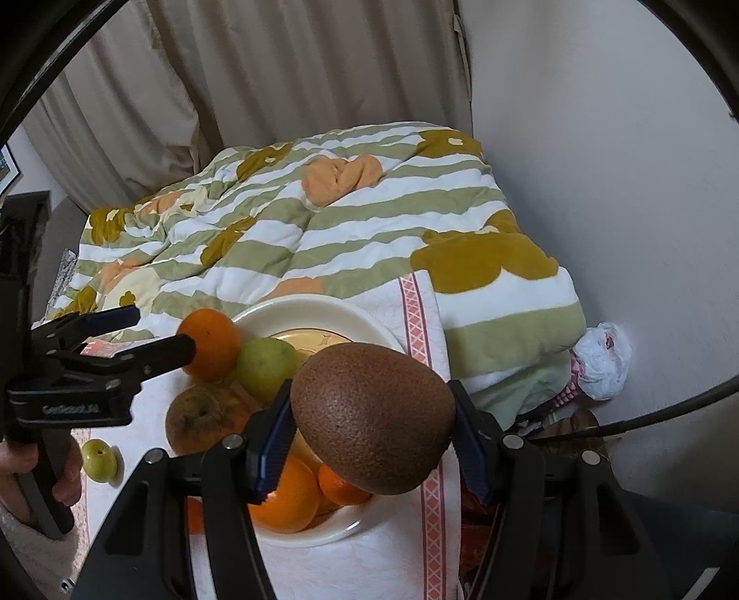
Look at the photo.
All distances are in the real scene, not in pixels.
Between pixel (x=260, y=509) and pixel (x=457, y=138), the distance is 98.9 cm.
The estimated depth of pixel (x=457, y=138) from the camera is 75.5 cm.
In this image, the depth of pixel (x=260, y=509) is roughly 13.3 cm.
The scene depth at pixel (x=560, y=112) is 40.5 cm.
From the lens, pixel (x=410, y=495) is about 16.7 cm away.
